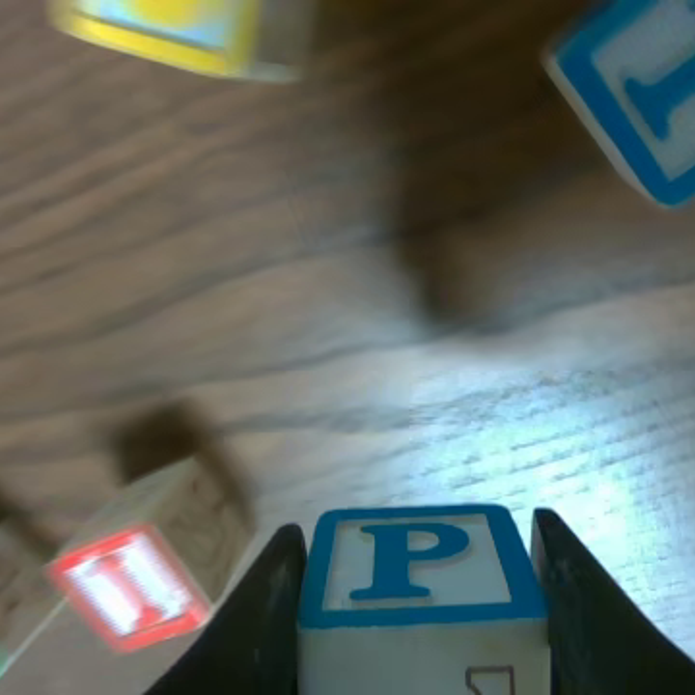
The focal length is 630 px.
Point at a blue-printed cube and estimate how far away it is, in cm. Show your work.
Pixel: (423, 607)
Endpoints: (302, 600), (543, 600)
Size in pixels = 543 - 302 = 241 px
True size: about 3.0 cm
Distance = focal length * true size / size in pixels = 630 * 3.0 / 241 = 7.8 cm
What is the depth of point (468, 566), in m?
0.084
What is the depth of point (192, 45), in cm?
9.9
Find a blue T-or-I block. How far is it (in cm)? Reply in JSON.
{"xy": [690, 76], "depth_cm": 8.9}
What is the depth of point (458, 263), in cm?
13.6
